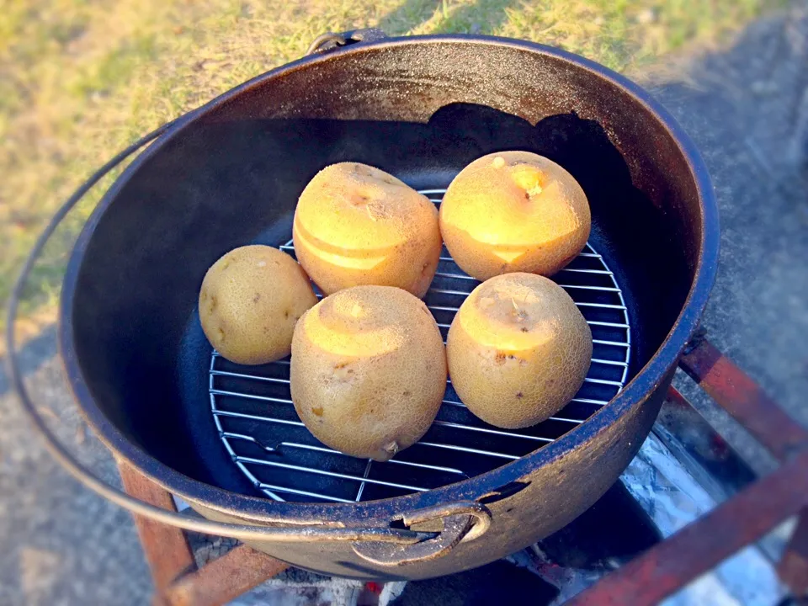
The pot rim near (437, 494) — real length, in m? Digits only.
0.280

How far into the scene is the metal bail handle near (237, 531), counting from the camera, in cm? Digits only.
37.8

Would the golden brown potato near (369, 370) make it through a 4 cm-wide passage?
No

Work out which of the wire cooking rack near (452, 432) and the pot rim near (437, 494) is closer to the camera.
pot rim

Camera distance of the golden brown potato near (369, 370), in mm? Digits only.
430

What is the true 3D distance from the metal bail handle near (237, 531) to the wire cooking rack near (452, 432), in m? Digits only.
0.149

